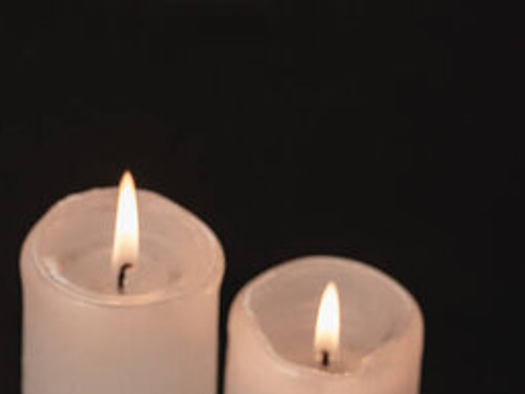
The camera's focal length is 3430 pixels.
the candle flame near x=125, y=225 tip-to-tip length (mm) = 33
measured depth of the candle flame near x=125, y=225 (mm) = 1064
